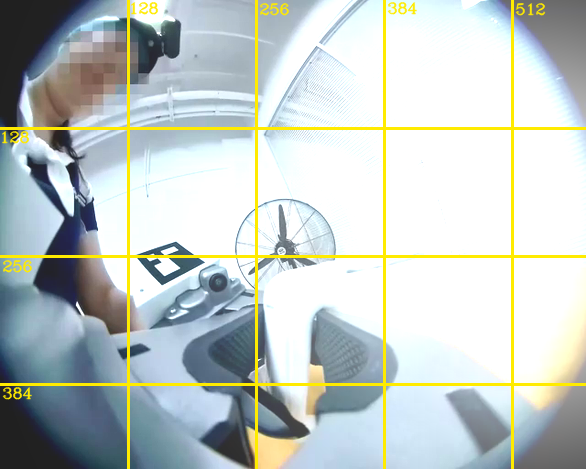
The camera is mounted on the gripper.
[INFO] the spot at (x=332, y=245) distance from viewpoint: 91.5 cm
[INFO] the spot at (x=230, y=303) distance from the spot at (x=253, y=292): 2.7 cm
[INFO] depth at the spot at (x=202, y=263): 12.6 cm
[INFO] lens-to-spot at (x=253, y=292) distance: 13.8 cm
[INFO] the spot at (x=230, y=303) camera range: 11.9 cm
